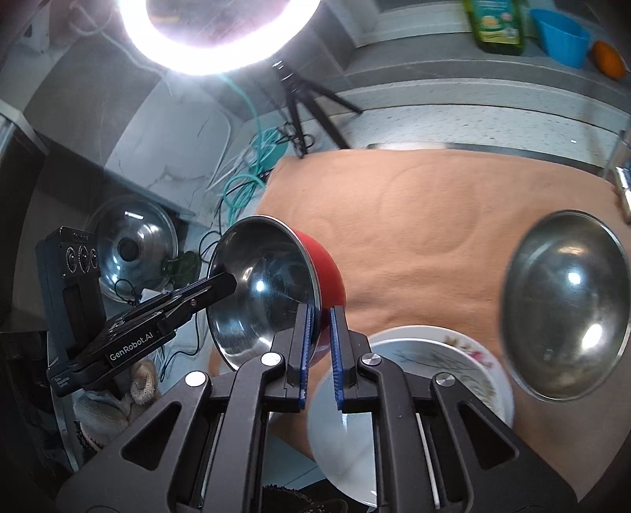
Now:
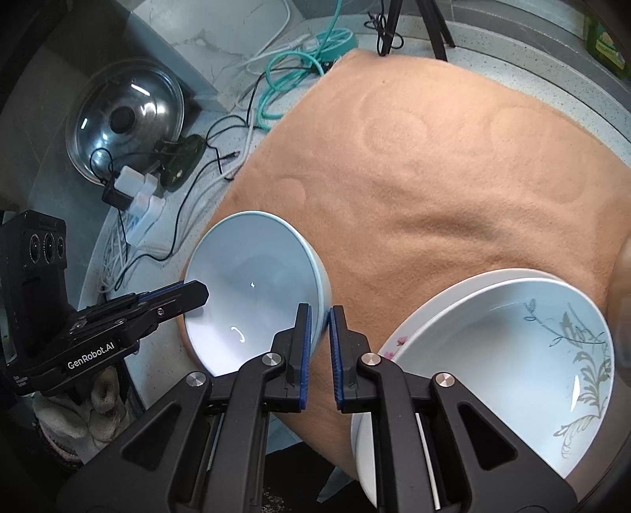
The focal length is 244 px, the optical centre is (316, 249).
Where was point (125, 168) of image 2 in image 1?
[144, 290]
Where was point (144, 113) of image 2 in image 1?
[143, 237]
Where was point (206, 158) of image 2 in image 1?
[203, 271]
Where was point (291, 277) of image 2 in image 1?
hidden
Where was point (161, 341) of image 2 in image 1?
hidden
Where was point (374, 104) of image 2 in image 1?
[299, 216]
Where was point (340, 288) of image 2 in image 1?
hidden
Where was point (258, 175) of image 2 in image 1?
hidden
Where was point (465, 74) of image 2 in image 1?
[363, 155]
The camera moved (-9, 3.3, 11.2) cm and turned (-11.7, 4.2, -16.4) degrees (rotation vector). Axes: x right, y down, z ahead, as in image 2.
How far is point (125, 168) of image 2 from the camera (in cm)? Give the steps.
Match in image 1: (144, 290)
Lens distortion: too large to triangulate
Estimated depth ≈ 33.2 cm
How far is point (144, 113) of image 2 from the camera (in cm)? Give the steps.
Match in image 1: (143, 237)
Lens distortion: too large to triangulate
Estimated depth ≈ 37.9 cm
